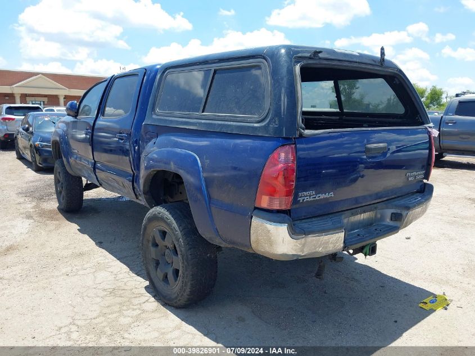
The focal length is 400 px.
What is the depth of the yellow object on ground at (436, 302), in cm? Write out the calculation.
Endpoints: (419, 306), (449, 299)
Physical size ≈ 27.4 cm
Size in the image = √((449 − 419)² + (306 − 299)²) = 31 px
Distance = focal length × physical size / size in the image = 400 × 27.4 / 31 = 353.5 cm
